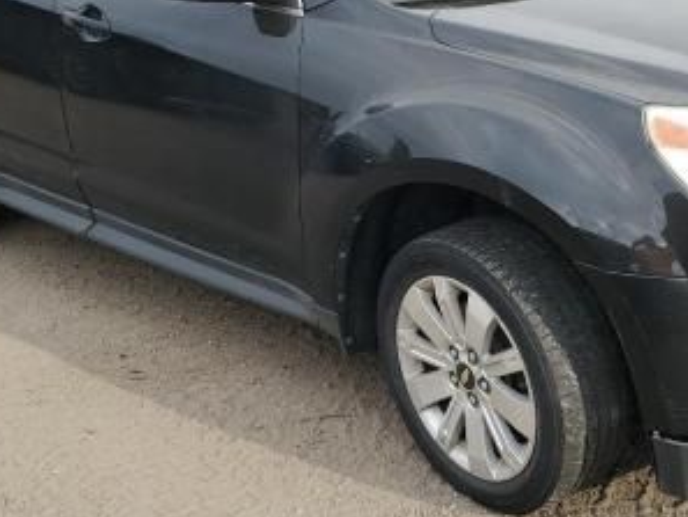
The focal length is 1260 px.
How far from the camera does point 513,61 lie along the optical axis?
2.94 m

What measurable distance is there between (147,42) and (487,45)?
3.93ft

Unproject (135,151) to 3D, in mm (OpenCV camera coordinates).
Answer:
(-644, -331, 3921)

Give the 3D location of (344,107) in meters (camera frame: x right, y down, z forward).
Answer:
(0.00, -0.38, 3.20)

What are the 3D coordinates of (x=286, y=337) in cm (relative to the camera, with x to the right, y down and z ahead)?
(-19, 26, 427)

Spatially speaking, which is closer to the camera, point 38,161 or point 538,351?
point 538,351

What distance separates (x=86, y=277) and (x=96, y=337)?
59 centimetres

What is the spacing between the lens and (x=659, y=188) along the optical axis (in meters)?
2.63

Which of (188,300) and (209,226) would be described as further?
(188,300)

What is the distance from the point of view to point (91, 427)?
380cm

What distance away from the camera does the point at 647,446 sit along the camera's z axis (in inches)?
124

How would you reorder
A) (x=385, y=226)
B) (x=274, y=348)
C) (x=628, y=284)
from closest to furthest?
1. (x=628, y=284)
2. (x=385, y=226)
3. (x=274, y=348)

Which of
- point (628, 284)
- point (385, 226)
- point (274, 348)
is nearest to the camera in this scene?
point (628, 284)

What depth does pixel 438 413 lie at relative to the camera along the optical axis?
3.27 m

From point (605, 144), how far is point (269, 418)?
1.49 m

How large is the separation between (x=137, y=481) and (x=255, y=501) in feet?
1.18

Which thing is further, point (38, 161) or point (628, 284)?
point (38, 161)

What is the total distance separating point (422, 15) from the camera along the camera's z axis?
317 centimetres

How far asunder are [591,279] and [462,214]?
55 centimetres

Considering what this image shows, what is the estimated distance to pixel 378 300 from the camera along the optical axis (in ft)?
10.9

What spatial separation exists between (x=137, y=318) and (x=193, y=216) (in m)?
0.81

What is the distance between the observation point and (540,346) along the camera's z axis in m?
2.84

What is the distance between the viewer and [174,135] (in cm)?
374
